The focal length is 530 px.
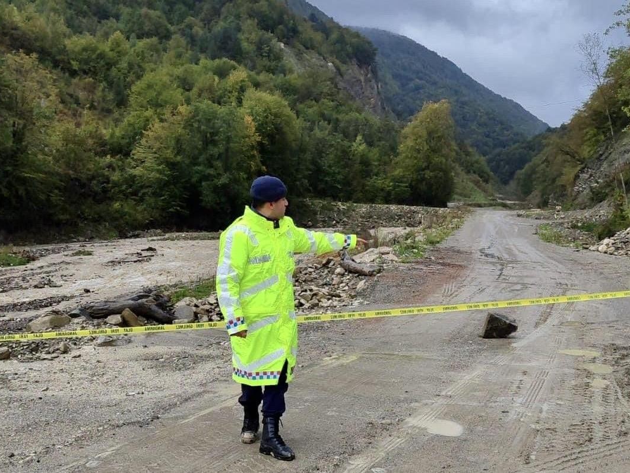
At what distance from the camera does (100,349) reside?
22.7 feet

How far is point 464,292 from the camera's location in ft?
37.5

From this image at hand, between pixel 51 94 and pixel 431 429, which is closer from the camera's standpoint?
pixel 431 429

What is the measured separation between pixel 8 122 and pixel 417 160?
47254 mm

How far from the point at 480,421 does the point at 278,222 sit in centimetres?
224

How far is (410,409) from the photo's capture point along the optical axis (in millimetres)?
4404

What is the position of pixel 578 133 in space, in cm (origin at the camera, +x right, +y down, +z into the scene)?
(2748, -1071, 5520)

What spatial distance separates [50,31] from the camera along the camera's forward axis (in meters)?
62.7

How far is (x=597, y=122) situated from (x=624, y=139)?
8.69 meters

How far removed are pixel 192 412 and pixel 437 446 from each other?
200cm

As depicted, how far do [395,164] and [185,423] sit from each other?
6737cm

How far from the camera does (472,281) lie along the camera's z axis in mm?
12907

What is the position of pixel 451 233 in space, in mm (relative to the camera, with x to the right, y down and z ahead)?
(7120, -142, 27514)

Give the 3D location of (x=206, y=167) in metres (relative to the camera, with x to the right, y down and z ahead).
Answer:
(-8.68, -5.48, 42.01)

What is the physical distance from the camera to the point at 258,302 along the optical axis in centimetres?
344

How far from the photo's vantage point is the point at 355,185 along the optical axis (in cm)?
6741

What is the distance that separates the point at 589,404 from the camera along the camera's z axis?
4.48 meters

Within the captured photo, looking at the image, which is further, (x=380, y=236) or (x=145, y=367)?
(x=380, y=236)

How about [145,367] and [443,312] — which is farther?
[443,312]

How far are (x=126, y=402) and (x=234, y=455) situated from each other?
1.62 meters

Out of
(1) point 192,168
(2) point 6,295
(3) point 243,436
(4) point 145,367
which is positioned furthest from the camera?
(1) point 192,168

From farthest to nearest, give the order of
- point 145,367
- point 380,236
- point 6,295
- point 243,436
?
point 380,236
point 6,295
point 145,367
point 243,436

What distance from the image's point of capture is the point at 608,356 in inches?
240
